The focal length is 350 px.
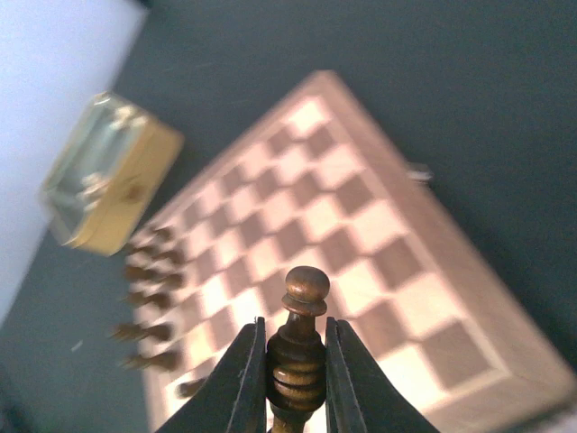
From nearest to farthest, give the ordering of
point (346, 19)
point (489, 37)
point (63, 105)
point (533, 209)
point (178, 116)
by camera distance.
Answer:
point (533, 209)
point (489, 37)
point (346, 19)
point (178, 116)
point (63, 105)

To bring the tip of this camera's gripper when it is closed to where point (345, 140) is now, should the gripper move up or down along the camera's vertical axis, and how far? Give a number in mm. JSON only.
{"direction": "up", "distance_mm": 95}

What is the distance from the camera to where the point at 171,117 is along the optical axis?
0.492m

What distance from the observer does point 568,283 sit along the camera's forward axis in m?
0.192

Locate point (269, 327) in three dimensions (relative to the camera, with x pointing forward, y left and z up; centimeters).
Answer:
(26.2, 1.2, -8.2)

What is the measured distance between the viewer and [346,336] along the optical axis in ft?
0.260

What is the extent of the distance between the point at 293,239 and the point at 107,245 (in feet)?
0.932

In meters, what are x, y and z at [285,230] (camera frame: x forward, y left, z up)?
(0.284, 0.000, -0.010)

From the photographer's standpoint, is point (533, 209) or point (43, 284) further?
point (43, 284)

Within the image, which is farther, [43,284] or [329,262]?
[43,284]

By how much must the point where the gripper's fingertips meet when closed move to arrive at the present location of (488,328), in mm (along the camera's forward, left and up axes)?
(91, -106, -26)

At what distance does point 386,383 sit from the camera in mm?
60

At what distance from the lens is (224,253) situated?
31.3cm

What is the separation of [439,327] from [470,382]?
31mm

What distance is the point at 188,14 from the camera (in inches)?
22.51

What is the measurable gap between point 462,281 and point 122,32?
803 mm

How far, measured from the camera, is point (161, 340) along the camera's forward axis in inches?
12.32

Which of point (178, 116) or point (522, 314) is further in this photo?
point (178, 116)

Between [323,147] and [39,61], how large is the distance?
620mm

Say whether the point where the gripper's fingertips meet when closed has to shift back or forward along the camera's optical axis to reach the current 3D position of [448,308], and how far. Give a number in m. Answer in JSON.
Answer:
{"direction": "forward", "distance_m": 0.105}

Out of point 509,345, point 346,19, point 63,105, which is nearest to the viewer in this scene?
point 509,345

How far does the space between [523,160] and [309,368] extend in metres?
0.217

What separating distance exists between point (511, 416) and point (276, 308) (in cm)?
15.3

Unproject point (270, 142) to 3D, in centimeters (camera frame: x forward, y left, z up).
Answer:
(32.8, 1.4, 7.0)

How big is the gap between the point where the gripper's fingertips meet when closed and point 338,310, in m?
0.148

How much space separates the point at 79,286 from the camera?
0.484m

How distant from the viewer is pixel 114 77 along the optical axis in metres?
0.662
